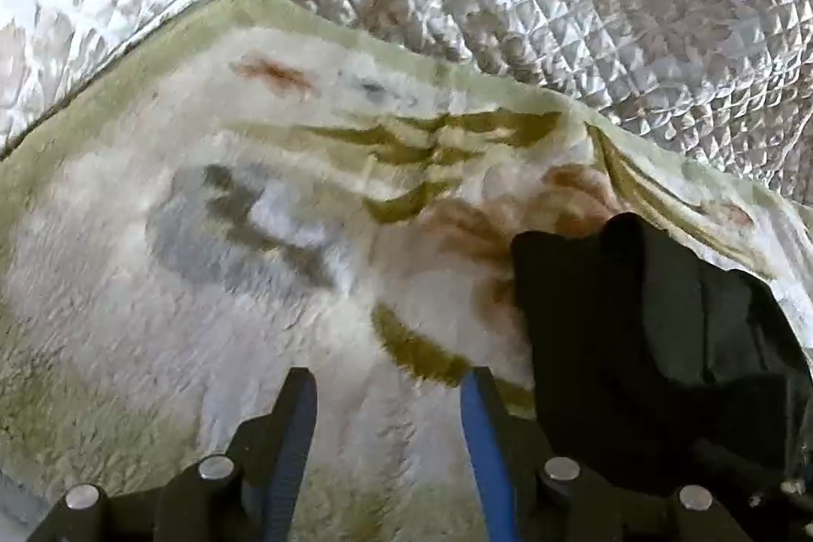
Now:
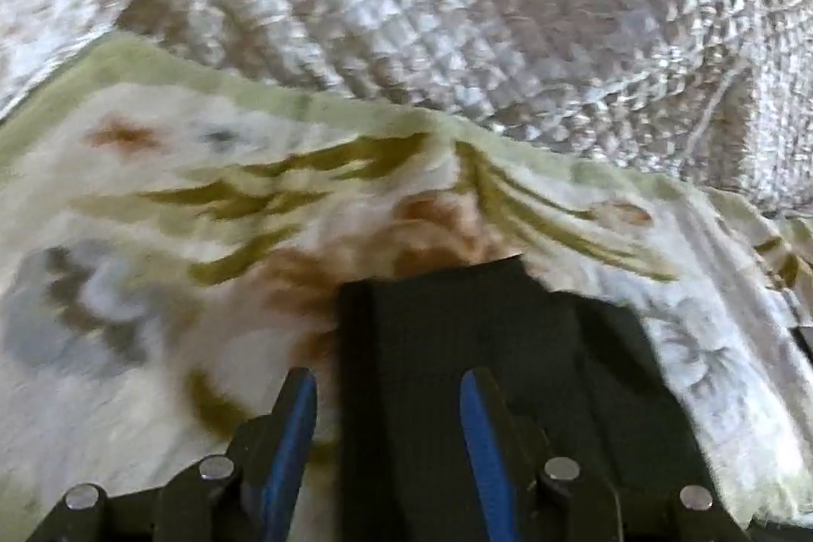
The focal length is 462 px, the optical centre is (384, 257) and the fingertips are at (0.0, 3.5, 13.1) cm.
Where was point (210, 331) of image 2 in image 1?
[392, 266]
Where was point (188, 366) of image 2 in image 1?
[376, 298]
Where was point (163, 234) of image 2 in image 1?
[333, 168]
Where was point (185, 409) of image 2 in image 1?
[376, 341]
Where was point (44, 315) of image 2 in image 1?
[207, 230]
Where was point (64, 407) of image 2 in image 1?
[238, 329]
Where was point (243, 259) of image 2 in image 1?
[413, 203]
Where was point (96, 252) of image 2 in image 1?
[261, 176]
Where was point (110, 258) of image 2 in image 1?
[278, 182]
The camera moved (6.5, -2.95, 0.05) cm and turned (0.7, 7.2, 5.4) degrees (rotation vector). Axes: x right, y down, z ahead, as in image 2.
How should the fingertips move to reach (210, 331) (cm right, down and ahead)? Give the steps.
In image 1: (392, 266)
Lens distortion: too large to triangulate
Depth by eye ≈ 22.0 cm
Right of the camera ≈ -8.8 cm
Down from the camera ≈ 3.8 cm
From the fingertips = (right, down, depth) − fingertips = (-8.8, 3.8, 22.0) − (0.0, 3.5, 13.1) = (-8.8, 0.3, 8.9) cm
Between the fingers? no
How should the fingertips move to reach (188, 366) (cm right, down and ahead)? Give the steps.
In image 1: (376, 298)
Lens distortion: too large to triangulate
Depth by eye ≈ 20.0 cm
Right of the camera ≈ -9.2 cm
Down from the camera ≈ 5.2 cm
From the fingertips = (right, down, depth) − fingertips = (-9.2, 5.2, 20.0) − (0.0, 3.5, 13.1) = (-9.2, 1.7, 6.9) cm
Between the fingers? no
